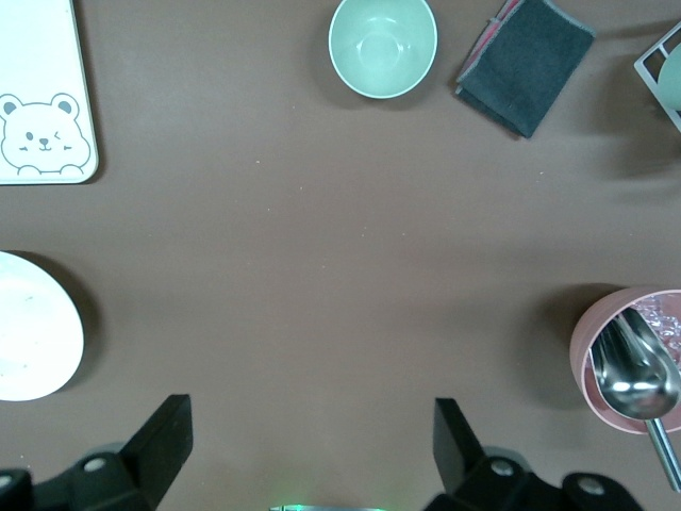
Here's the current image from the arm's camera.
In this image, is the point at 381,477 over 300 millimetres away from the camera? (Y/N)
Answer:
Y
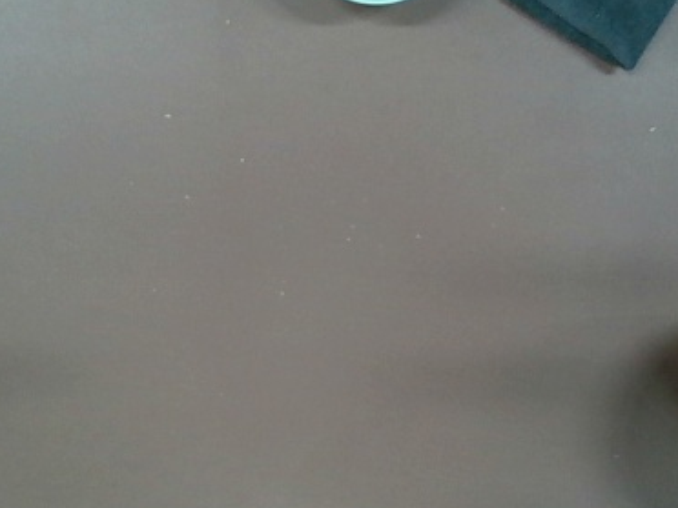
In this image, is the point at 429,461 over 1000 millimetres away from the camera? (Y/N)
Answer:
N
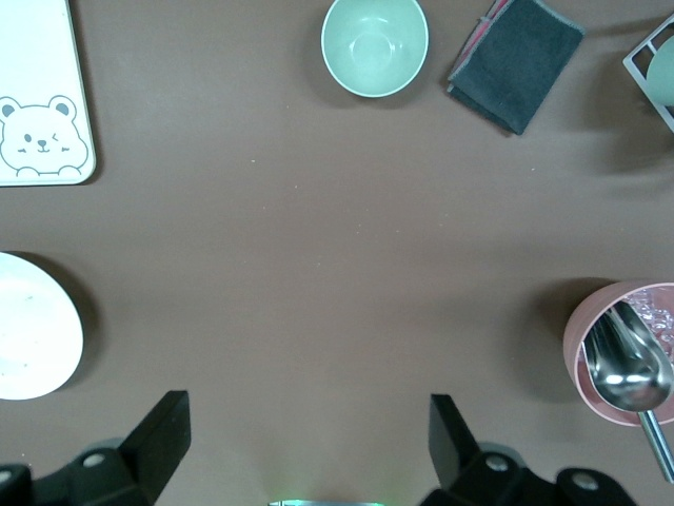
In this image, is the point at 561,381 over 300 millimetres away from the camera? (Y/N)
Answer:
Y
